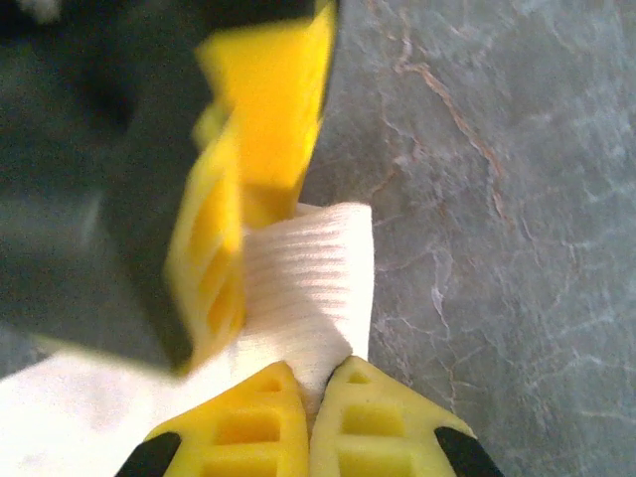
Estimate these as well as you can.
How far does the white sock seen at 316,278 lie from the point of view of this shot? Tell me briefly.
The white sock seen at 316,278 lies at roughly 10.1 cm from the camera.

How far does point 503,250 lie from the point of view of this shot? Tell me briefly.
Point 503,250 lies at roughly 10.7 cm from the camera.

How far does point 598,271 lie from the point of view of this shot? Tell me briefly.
Point 598,271 lies at roughly 9.9 cm from the camera.

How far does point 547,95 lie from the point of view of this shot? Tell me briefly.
Point 547,95 lies at roughly 11.3 cm from the camera.

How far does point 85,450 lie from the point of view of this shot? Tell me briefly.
Point 85,450 lies at roughly 13.3 cm from the camera.

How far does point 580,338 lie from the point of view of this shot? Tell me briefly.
Point 580,338 lies at roughly 9.7 cm from the camera.

